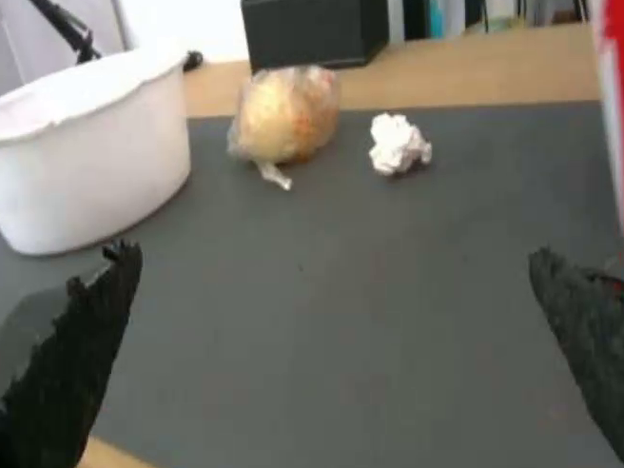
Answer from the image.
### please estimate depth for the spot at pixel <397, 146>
Its depth is about 38 centimeters.

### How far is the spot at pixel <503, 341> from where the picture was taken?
24 centimeters or so.

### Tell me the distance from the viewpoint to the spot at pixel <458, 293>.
About 27 centimeters.

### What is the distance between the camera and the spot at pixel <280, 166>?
Depth: 45 centimeters.

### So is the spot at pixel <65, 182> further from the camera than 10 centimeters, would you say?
yes

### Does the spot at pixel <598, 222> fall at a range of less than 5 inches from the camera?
no

